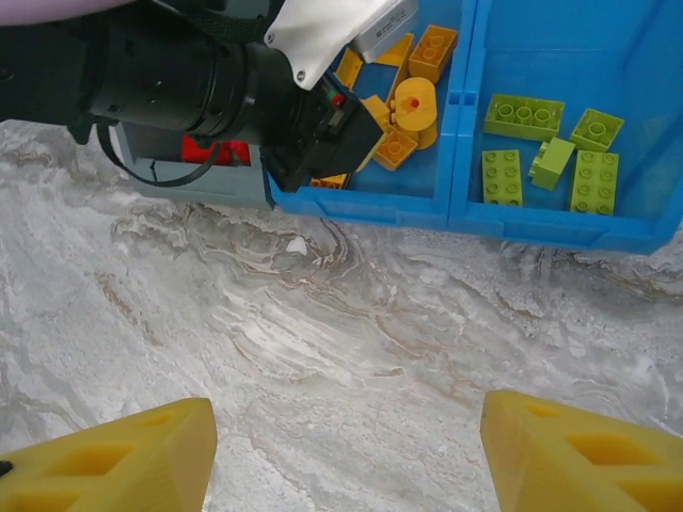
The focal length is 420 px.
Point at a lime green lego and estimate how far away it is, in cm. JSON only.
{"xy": [513, 116], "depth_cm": 38.7}
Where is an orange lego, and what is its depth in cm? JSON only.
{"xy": [430, 58], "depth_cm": 41.0}
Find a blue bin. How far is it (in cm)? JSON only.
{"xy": [608, 56], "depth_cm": 40.0}
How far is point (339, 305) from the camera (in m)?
0.378
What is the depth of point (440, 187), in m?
0.312
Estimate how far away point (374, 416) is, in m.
0.338
